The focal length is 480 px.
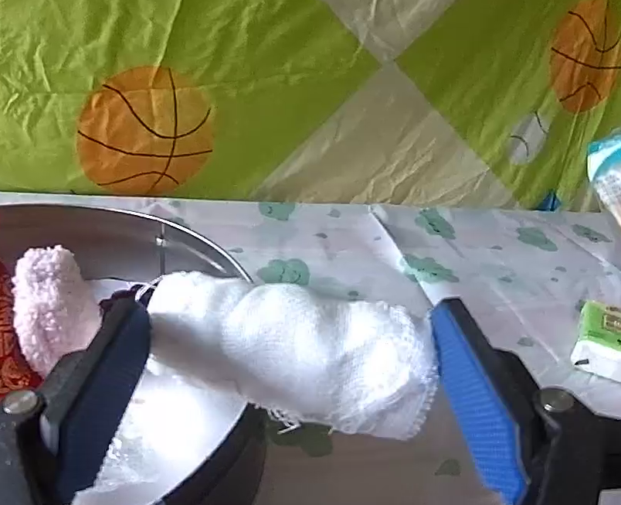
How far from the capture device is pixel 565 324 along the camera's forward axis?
0.34 meters

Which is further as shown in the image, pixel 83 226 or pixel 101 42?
pixel 101 42

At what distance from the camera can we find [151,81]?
1.380 ft

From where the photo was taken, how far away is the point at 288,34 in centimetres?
42.5

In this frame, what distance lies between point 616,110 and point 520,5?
0.22 meters

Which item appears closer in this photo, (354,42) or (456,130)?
(354,42)

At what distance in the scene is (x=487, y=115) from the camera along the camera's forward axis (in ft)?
1.74

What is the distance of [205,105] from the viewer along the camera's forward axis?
0.45 m

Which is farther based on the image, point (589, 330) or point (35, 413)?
point (589, 330)

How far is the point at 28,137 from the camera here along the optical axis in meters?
0.42

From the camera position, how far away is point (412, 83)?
0.49 meters

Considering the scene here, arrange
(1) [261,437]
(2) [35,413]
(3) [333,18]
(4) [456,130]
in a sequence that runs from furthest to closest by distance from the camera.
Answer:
(4) [456,130] → (3) [333,18] → (1) [261,437] → (2) [35,413]

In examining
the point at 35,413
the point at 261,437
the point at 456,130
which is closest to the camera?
the point at 35,413

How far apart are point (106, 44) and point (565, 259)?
20.34 inches

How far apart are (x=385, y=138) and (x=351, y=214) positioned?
0.10m

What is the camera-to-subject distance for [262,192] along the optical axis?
1.713 feet

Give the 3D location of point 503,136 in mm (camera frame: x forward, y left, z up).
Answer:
(542, -243, 138)

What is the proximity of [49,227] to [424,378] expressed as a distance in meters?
0.28

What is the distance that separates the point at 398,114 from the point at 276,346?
0.44 metres

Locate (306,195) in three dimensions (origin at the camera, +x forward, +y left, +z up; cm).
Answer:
(53.4, 0.5, 6.5)

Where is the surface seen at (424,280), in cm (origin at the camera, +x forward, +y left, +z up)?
(39.0, -9.6, -2.5)

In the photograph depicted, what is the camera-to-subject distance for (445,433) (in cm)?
23.5

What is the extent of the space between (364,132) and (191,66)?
0.666 ft
